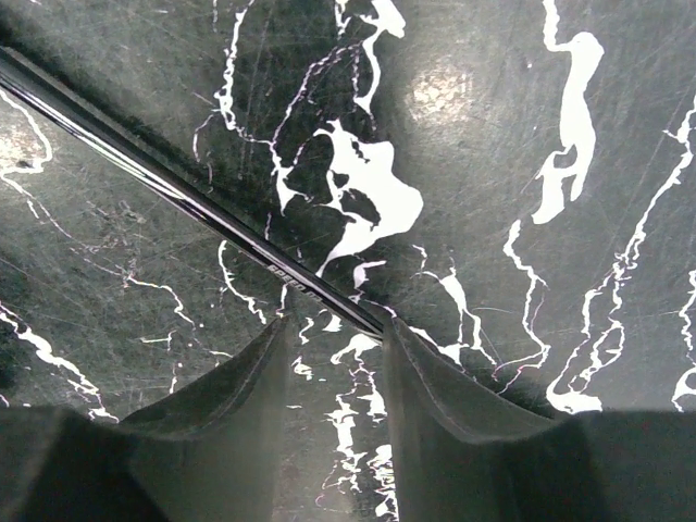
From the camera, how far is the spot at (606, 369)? 188 millimeters.
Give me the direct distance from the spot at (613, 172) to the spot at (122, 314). 157 millimeters.
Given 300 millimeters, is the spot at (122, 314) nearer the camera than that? Yes.
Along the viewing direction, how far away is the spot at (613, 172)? 130 millimeters.
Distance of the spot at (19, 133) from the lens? 114 millimeters.
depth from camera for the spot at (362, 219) 136 millimeters.
